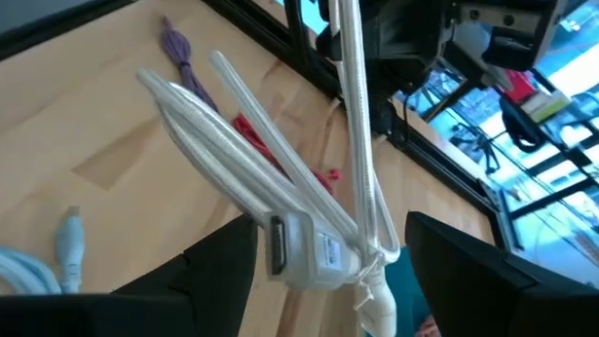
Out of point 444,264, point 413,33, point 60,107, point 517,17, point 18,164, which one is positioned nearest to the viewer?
point 444,264

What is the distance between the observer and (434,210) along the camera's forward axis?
1.773 feet

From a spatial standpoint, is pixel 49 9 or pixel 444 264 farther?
pixel 49 9

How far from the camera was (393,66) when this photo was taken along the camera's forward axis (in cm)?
49.9

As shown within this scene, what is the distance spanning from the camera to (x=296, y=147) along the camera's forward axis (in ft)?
1.398

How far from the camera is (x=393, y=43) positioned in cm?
20.9

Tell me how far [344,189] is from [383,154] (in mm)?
152

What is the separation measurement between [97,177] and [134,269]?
83mm

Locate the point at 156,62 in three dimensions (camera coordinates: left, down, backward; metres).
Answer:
(0.165, -0.122, -0.366)

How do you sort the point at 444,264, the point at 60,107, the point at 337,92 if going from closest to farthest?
the point at 444,264 < the point at 60,107 < the point at 337,92

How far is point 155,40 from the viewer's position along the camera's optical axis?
1.262 feet

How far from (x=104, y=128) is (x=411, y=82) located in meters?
0.431

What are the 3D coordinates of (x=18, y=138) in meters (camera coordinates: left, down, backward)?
(0.215, -0.023, -0.244)

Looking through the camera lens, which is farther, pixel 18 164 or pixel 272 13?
pixel 272 13

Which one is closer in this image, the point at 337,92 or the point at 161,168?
the point at 161,168

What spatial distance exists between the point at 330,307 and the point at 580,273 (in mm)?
4180

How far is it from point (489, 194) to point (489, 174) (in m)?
3.185

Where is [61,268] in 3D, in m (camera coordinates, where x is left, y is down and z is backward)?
(0.155, 0.065, -0.208)

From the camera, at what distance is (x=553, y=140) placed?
2.181 metres

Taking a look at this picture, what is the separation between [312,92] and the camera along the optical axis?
525mm

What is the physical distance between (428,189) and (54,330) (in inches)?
23.34

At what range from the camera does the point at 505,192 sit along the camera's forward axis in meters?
3.356

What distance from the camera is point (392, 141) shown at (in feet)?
1.896
